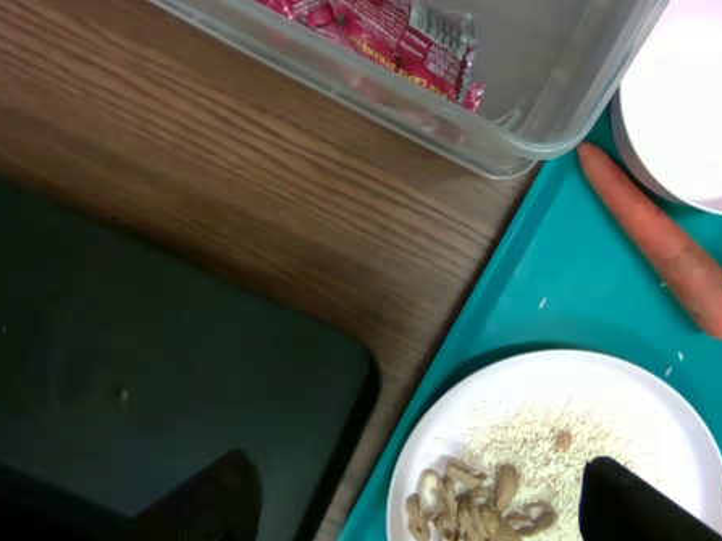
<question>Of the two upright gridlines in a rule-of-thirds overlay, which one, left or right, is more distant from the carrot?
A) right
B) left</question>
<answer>B</answer>
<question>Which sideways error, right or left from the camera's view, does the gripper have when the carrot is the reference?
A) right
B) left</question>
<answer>B</answer>
